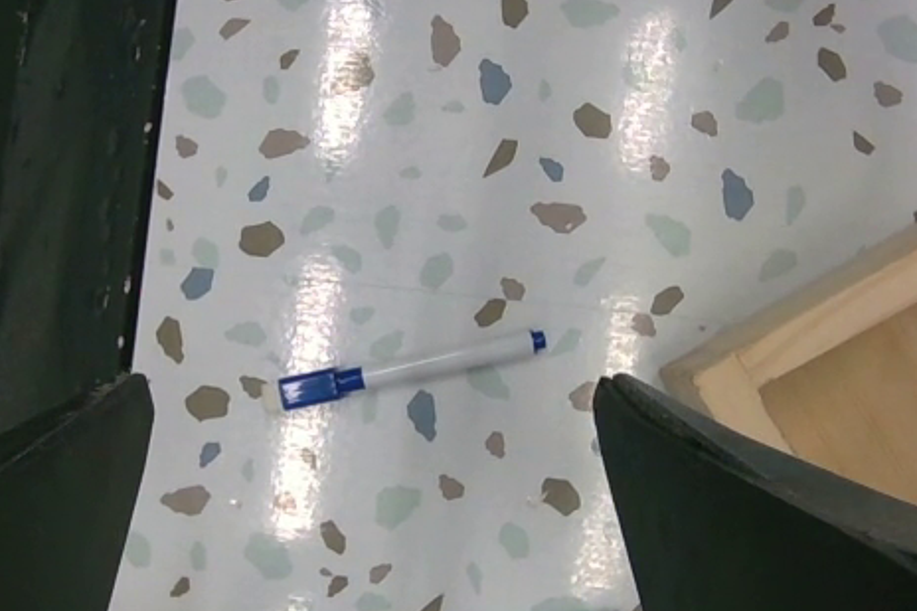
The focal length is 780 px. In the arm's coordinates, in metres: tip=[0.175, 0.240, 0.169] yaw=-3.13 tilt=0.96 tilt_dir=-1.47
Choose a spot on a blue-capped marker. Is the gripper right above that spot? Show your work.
Blue-capped marker: pixel (323, 386)
Spot straight below the gripper: (426, 376)
Error right in the picture ≈ -0.039 m
Error up in the picture ≈ -0.005 m
Picture right, in the arm's axes = (cos(yaw), sin(yaw)) = (cos(-3.13), sin(-3.13)) = (-1.000, -0.012)
Picture up, in the arm's axes = (-sin(yaw), cos(yaw)) = (0.012, -1.000)
Move = error right · picture right + error up · picture up = -0.039 · (-1.000, -0.012) + (-0.005) · (0.012, -1.000) = (0.039, 0.005) m
New position = tip + move = (0.175, 0.240) + (0.039, 0.005) = (0.214, 0.245) m
Length of the move = √(0.039² + 0.005²) = 0.039 m
Lined up (within 0.02 m)? 0.039 ≥ 0.02, so no
